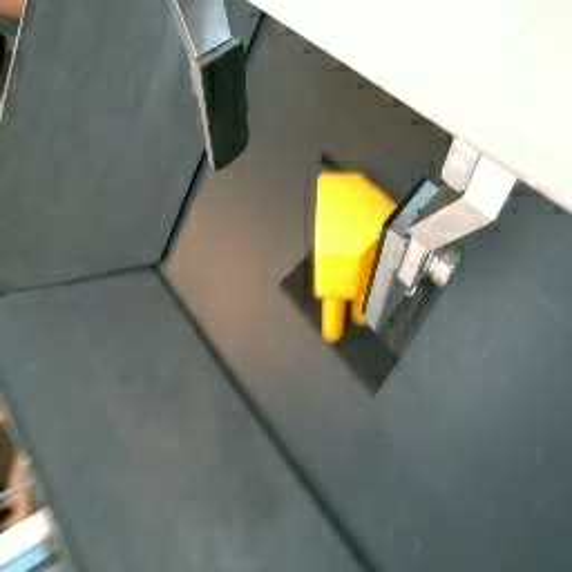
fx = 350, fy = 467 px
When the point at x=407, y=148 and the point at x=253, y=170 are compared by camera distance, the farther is the point at x=253, y=170.
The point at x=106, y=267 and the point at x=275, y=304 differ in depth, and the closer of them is the point at x=275, y=304.
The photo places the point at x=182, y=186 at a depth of 17.1 inches.
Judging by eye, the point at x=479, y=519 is 11.8 inches from the camera.
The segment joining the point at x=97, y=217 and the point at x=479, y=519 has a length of 18.9 inches.
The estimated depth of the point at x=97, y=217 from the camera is 17.3 inches.
